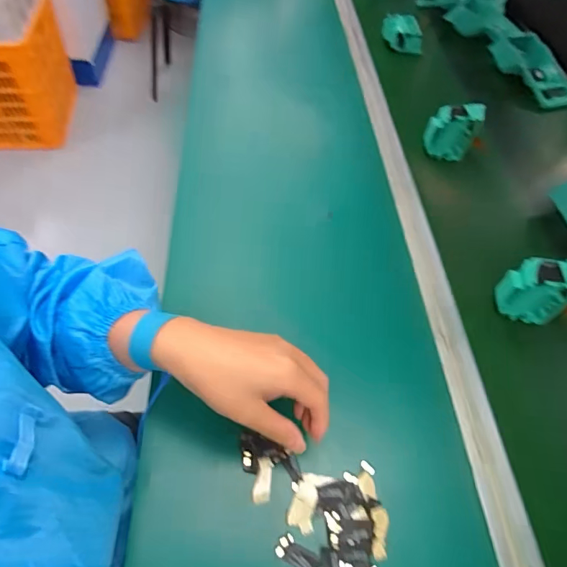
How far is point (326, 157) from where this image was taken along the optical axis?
1.755 metres

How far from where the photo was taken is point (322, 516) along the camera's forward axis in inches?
13.88

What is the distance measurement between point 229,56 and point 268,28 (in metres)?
0.275

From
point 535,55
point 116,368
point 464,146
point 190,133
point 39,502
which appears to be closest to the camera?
point 39,502

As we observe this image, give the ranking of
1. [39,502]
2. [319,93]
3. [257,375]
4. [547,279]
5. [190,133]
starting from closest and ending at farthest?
[39,502], [257,375], [547,279], [319,93], [190,133]

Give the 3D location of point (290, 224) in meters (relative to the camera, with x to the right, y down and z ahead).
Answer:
(0.031, -0.284, 1.976)

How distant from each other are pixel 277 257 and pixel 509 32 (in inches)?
52.51

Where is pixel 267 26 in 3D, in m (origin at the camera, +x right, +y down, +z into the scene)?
(-0.060, -0.934, 1.496)

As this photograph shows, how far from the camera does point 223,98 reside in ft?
6.036

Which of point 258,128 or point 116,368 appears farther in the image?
point 258,128

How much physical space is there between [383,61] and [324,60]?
44.5 centimetres

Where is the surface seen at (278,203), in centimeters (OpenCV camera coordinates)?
(-2.7, -37.9, 195.3)

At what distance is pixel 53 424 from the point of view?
26.5cm

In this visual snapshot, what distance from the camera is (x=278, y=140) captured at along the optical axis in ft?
5.931

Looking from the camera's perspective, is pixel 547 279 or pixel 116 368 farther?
pixel 547 279

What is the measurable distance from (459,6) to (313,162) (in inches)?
36.27

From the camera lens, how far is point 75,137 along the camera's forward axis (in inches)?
80.68

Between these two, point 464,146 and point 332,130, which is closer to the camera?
point 464,146

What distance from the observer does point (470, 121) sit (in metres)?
0.609

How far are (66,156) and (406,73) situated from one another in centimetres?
178.5

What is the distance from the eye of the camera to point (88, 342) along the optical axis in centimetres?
32.4

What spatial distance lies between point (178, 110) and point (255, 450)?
75.88 inches

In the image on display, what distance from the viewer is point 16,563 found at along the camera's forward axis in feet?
0.701
